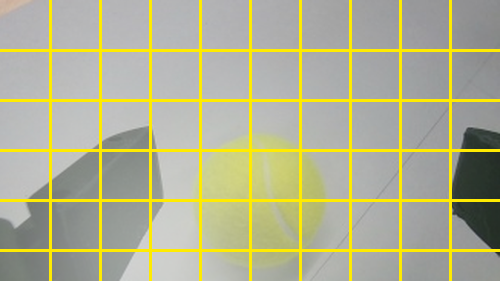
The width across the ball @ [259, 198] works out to 62 mm.
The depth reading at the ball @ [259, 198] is 142 mm.
